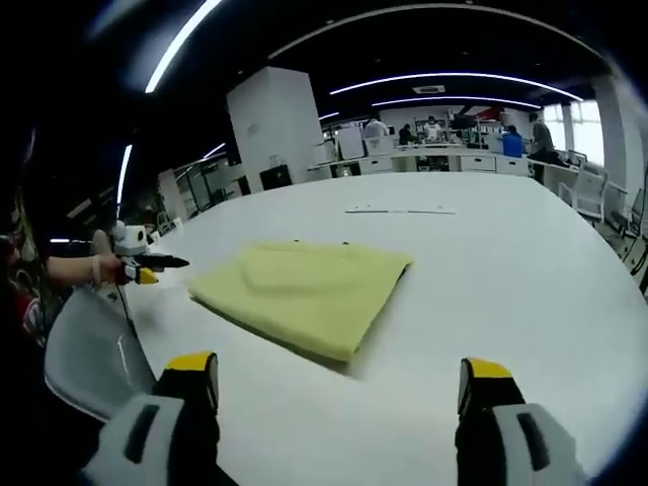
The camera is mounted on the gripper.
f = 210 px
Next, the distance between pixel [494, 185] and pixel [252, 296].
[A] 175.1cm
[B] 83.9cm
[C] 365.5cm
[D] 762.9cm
[B] 83.9cm
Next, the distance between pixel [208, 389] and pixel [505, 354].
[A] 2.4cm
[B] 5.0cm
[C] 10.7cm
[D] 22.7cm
[D] 22.7cm
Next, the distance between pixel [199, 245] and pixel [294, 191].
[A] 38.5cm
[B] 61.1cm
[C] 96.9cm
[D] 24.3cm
[B] 61.1cm
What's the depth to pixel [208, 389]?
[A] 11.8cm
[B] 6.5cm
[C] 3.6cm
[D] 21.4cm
[B] 6.5cm
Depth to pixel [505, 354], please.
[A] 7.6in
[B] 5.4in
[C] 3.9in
[B] 5.4in
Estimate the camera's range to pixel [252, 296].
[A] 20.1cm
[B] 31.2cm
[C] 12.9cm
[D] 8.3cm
[B] 31.2cm
